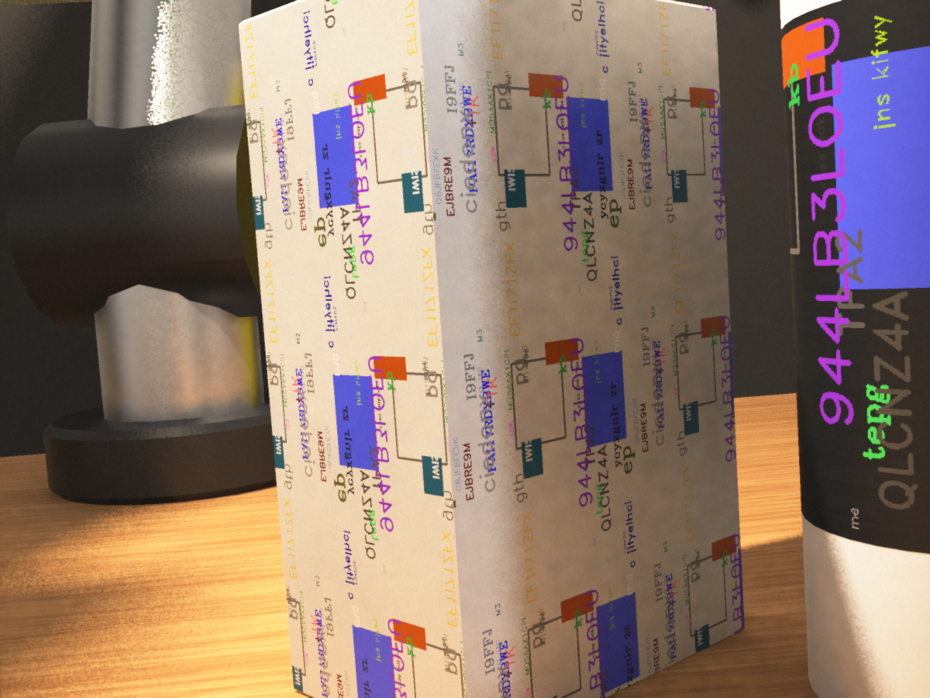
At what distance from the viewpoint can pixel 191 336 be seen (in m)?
0.532

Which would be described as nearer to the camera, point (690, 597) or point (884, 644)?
point (884, 644)

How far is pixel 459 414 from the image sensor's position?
224mm

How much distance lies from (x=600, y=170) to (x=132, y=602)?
8.42 inches

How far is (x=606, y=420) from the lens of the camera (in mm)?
255

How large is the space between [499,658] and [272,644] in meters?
0.100

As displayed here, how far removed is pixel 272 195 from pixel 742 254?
0.797 m

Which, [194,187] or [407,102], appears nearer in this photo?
[407,102]

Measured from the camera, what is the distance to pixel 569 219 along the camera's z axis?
24.5cm

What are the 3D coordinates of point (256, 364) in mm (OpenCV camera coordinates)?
(-106, 8, 565)

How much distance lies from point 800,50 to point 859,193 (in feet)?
0.115

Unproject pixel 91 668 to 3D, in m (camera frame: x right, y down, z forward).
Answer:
(-0.101, 0.087, 0.300)

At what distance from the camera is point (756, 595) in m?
0.324

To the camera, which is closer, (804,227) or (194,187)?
(804,227)

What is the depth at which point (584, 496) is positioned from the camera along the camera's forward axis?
250 mm

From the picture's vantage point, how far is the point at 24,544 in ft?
1.474

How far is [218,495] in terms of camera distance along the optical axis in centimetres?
51.5
